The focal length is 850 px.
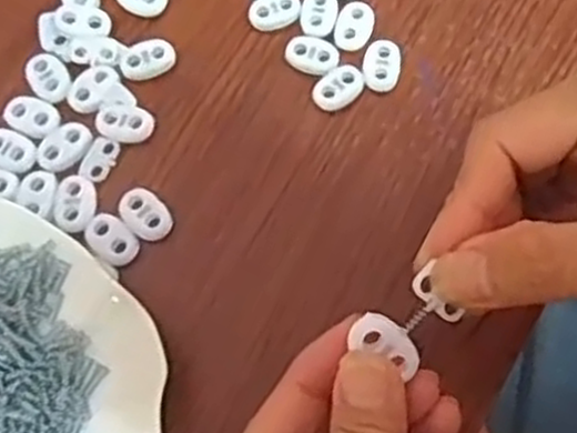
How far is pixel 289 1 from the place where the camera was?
36.6 cm

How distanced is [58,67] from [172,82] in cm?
4.7

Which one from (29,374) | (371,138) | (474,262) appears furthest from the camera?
(371,138)

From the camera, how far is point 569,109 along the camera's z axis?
23.6 cm

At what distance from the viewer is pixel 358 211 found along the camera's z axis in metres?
0.336

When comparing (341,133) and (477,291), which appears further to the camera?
(341,133)

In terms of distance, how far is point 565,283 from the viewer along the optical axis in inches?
8.80

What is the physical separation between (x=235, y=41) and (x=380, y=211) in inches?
3.92

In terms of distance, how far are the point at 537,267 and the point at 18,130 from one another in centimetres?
22.6

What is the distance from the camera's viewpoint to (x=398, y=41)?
0.360 meters

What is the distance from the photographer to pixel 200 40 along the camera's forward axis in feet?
1.217

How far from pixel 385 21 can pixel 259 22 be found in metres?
0.054

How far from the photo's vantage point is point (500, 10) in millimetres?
364

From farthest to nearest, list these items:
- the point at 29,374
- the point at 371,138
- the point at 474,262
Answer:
the point at 371,138 > the point at 29,374 > the point at 474,262

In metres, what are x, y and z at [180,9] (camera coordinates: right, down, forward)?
(-0.047, -0.090, 0.375)

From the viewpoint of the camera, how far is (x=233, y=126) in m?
0.357

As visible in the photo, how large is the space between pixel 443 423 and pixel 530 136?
0.089 metres

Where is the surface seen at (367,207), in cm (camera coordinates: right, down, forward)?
(3.1, -0.4, 33.6)

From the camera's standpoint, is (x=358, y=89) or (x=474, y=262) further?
(x=358, y=89)

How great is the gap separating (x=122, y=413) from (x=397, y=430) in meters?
0.112

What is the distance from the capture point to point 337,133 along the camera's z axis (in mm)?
350

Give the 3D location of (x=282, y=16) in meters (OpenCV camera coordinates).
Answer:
(-0.003, -0.086, 0.366)
